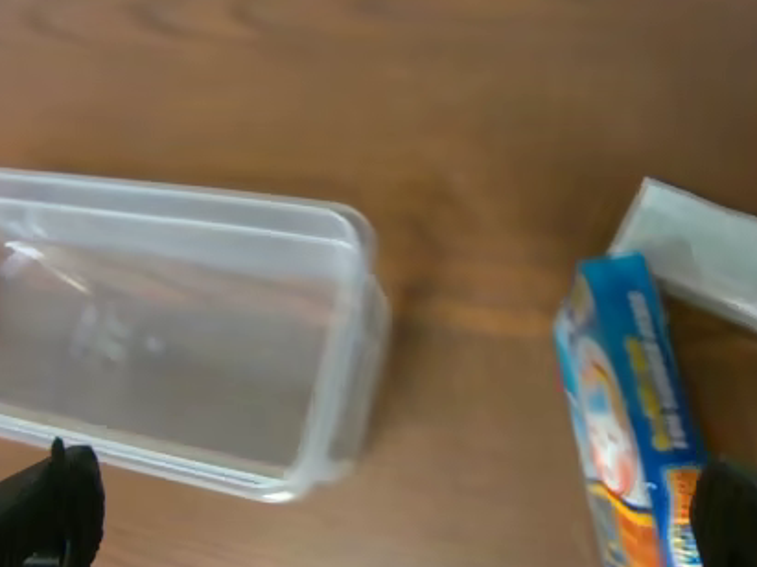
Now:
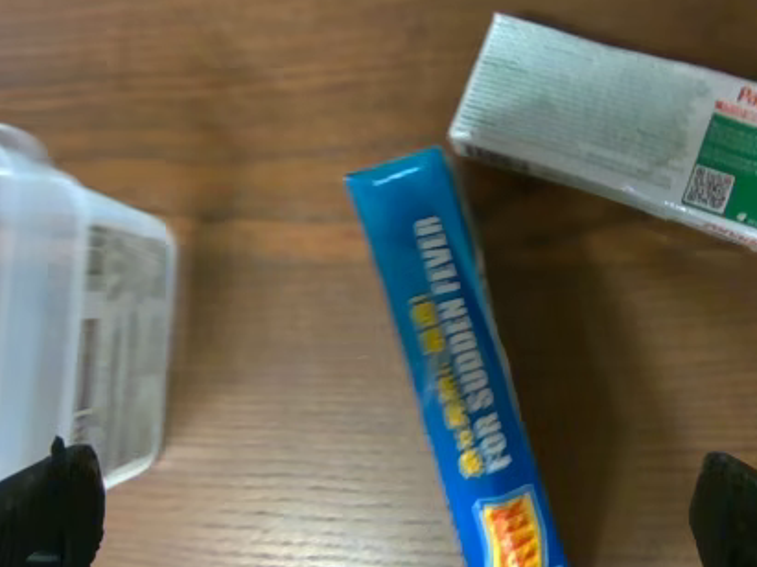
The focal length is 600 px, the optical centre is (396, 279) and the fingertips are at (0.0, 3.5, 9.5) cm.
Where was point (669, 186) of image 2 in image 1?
out of view
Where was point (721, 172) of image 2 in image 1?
out of view
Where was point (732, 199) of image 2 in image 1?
out of view
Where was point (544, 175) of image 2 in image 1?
[676, 292]
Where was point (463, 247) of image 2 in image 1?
[657, 313]
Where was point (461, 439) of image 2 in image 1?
[656, 426]
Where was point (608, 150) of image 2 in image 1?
[727, 277]
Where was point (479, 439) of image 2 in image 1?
[668, 427]
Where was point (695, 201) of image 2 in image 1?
out of view
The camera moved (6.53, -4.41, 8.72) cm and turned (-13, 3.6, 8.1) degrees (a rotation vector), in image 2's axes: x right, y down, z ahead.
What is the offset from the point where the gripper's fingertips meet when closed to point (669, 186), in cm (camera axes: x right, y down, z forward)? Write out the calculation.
Same point in image 1: out of view, so can't triangulate
Depth by eye: about 20.2 cm
Right of the camera = (x - centre x) * depth / focal length = (669 - 396) * 20.2 / 600 = 9.2 cm
Down from the camera = (y - centre y) * depth / focal length = (186 - 279) * 20.2 / 600 = -3.1 cm
From the fingertips = (right, down, depth) - fingertips = (9.2, -3.1, 20.2) - (0.0, 3.5, 9.5) = (9.2, -6.6, 10.7) cm
Would closing now pinch that exact spot? no
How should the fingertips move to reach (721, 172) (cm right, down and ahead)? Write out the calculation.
Same point in image 1: out of view, so can't triangulate
Depth by eye: about 20.0 cm
Right of the camera = (x - centre x) * depth / focal length = (721 - 396) * 20.0 / 600 = 10.8 cm
Down from the camera = (y - centre y) * depth / focal length = (172 - 279) * 20.0 / 600 = -3.6 cm
From the fingertips = (right, down, depth) - fingertips = (10.8, -3.6, 20.0) - (0.0, 3.5, 9.5) = (10.8, -7.1, 10.5) cm
Would closing now pinch that exact spot? no
